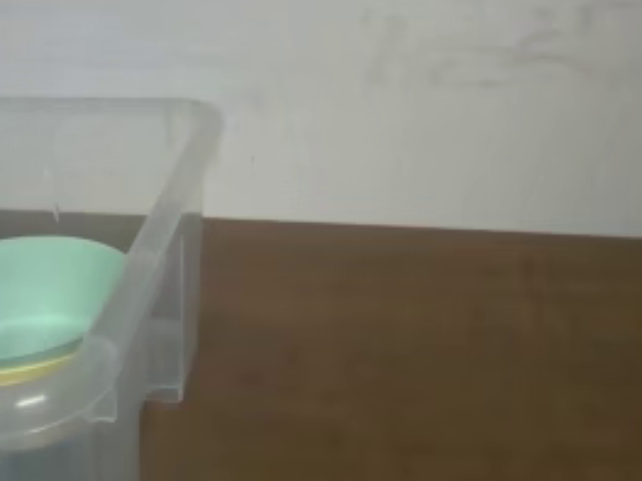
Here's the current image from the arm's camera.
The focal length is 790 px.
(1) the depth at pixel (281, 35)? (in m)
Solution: around 0.575 m
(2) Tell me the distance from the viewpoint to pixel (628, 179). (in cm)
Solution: around 60.2 cm
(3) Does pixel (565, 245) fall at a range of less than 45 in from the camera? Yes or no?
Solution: yes
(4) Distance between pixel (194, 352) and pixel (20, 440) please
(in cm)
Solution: around 23.9 cm
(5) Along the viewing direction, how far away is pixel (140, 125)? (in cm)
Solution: around 42.6 cm
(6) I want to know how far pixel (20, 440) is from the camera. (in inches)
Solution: around 8.0 in
